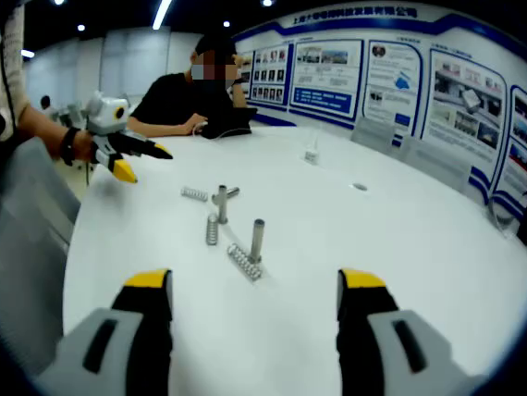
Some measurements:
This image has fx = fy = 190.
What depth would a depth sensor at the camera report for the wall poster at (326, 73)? 2.133 m
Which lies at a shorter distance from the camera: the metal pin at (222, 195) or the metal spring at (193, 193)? the metal pin
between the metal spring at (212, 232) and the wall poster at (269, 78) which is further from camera the wall poster
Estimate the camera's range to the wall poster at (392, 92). 1.500 m
